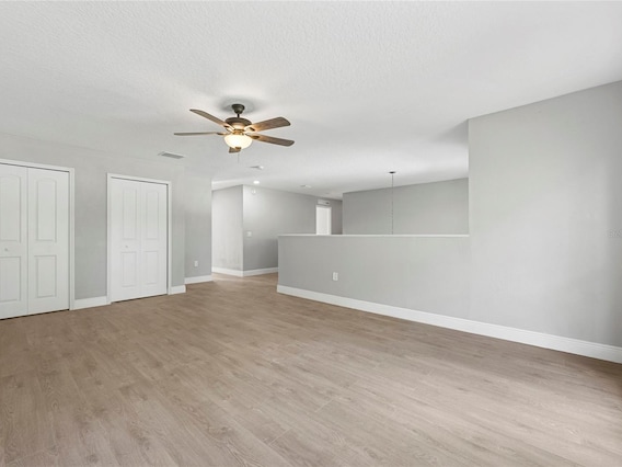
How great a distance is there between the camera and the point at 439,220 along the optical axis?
789 centimetres

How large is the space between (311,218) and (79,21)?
8520mm

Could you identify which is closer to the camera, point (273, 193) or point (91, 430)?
point (91, 430)

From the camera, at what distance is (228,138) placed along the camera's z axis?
3089 mm

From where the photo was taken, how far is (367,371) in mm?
2520

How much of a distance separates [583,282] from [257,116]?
373 centimetres

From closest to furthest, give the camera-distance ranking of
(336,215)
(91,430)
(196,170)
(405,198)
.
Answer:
(91,430) < (196,170) < (405,198) < (336,215)

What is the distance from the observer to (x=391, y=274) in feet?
14.1

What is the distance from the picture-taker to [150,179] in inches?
206

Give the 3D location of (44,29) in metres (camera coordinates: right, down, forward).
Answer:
(-1.79, -1.37, 1.88)

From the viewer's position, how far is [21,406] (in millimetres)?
1874

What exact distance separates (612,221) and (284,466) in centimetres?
341

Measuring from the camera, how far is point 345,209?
390 inches

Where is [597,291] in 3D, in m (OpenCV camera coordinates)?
(2.64, 0.53, 2.86)

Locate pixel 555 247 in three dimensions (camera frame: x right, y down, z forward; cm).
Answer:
(242, 13, 305)

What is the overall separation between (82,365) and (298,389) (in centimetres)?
194

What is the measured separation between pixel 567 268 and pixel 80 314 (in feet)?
19.7

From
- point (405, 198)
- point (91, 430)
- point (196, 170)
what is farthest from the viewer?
point (405, 198)

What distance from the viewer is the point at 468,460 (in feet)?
5.03

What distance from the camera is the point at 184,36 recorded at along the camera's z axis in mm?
2009

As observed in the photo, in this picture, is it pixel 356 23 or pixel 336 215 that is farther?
pixel 336 215

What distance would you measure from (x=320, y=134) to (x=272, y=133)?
67 cm

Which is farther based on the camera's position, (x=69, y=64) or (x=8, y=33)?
(x=69, y=64)
